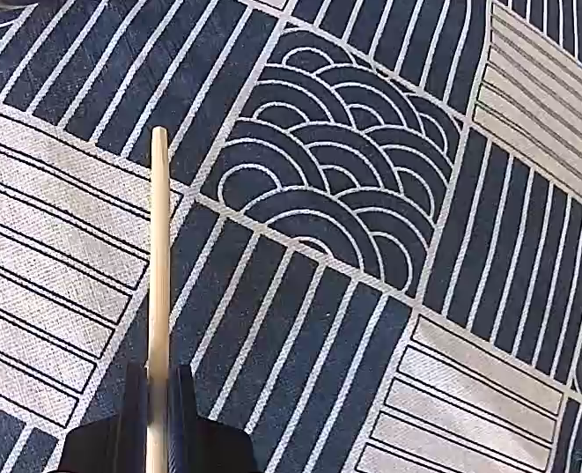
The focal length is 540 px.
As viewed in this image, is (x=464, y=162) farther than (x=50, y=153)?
Yes

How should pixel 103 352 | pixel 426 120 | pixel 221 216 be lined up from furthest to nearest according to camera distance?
pixel 426 120, pixel 221 216, pixel 103 352

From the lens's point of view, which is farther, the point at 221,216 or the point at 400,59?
the point at 400,59

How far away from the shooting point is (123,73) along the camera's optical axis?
0.154 m

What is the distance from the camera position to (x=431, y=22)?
19.8cm

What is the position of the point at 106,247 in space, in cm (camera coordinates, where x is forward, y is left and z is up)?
(14.0, 5.0, -0.3)

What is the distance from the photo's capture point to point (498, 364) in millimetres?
170

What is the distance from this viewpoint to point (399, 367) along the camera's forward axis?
0.158 metres

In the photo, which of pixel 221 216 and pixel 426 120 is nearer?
pixel 221 216

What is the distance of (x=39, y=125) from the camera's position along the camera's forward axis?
14.1cm

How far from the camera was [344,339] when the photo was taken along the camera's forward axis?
0.508 feet

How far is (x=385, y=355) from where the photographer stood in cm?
15.8

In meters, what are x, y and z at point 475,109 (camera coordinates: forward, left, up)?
(0.193, -0.071, 0.047)

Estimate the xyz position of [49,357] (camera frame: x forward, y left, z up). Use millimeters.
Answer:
(128, 62, -32)

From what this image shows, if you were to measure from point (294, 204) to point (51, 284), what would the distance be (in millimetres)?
73

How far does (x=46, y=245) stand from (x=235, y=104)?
0.071 metres

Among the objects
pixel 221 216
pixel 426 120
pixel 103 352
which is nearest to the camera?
pixel 103 352

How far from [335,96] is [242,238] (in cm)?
5.8

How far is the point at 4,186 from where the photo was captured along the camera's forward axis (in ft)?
0.442

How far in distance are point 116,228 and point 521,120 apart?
0.520ft

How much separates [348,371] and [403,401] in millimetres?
21

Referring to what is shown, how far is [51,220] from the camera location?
0.136 meters

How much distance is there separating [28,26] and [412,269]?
0.143m
